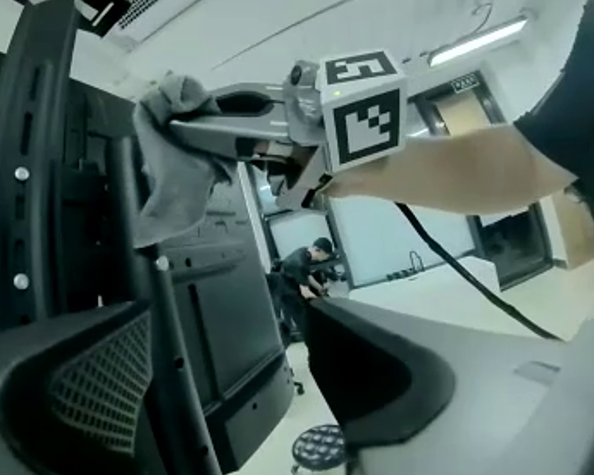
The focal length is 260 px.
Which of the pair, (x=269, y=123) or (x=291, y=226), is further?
(x=291, y=226)

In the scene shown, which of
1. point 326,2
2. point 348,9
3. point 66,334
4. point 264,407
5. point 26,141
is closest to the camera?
point 66,334

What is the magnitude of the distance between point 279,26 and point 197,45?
0.56 meters

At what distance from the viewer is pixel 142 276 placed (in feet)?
0.68

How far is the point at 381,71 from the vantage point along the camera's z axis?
169 millimetres

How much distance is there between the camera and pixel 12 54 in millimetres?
115

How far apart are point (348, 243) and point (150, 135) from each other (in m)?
3.53

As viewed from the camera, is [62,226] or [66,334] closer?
[66,334]

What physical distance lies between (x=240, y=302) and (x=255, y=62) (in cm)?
225.5

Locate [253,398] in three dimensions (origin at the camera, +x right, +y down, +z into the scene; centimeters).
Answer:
(-6.7, 30.4, 46.7)

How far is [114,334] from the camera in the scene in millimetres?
63

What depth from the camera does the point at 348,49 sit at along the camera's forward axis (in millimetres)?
2247

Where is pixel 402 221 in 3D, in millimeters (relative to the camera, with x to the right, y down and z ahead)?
(1353, -178, 3397)

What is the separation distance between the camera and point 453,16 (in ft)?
6.74

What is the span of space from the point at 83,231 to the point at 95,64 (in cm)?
199.8

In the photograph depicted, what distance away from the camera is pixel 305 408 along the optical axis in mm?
2128

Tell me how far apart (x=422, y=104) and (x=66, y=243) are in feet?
13.60

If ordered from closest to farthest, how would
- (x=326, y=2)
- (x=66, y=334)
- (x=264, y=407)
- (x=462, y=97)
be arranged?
1. (x=66, y=334)
2. (x=264, y=407)
3. (x=326, y=2)
4. (x=462, y=97)

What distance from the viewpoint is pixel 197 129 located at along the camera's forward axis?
18.3cm

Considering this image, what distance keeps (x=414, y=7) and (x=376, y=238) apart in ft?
8.69

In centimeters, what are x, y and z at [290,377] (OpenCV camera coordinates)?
(-0.6, 34.0, 62.5)

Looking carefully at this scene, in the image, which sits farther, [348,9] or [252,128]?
[348,9]

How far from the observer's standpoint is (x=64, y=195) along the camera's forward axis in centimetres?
17.9
